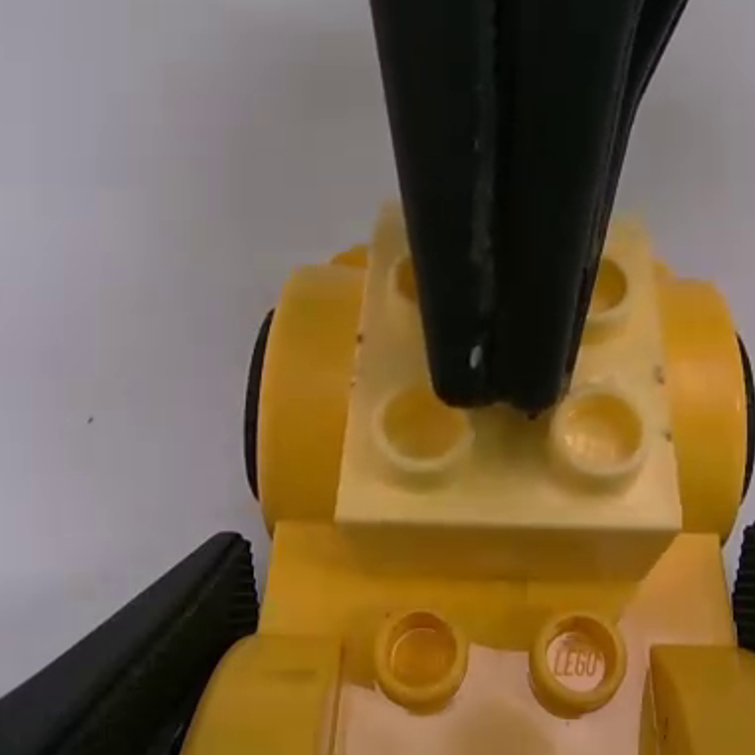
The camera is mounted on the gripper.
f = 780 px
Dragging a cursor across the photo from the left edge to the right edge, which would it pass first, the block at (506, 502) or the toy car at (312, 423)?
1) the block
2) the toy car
2
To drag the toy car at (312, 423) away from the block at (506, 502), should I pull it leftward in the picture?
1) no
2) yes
2
